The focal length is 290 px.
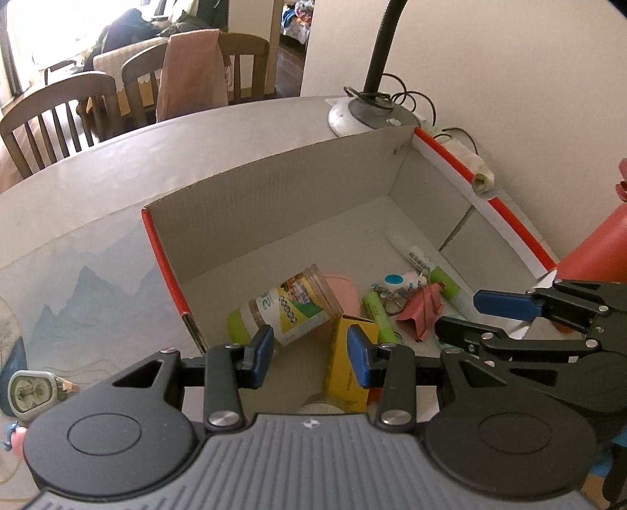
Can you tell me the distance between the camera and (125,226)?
0.285m

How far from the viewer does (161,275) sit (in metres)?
0.261

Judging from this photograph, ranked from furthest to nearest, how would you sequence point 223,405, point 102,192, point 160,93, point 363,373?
point 160,93 → point 102,192 → point 363,373 → point 223,405

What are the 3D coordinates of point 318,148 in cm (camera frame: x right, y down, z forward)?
(0.6, -9.4, 23.3)

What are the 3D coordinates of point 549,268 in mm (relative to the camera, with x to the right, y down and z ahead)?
(223, 8, 206)

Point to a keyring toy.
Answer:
[396, 283]

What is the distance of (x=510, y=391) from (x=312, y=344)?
0.628 ft

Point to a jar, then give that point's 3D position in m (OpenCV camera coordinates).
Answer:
[288, 310], at (-0.016, 0.035, 0.200)

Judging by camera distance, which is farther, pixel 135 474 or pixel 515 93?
pixel 515 93

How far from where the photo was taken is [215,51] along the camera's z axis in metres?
0.669

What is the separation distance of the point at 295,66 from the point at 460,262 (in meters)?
2.790

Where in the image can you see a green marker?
[378,314]

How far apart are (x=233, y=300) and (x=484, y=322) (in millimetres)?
247

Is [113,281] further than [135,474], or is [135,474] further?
[113,281]

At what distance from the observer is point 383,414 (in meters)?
0.060

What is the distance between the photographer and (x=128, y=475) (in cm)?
3.6

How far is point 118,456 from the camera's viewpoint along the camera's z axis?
0.130ft

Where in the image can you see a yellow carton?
(346, 366)

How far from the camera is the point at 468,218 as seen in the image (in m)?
0.268

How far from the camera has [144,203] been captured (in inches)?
12.06

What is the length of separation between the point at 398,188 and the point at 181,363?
321 mm
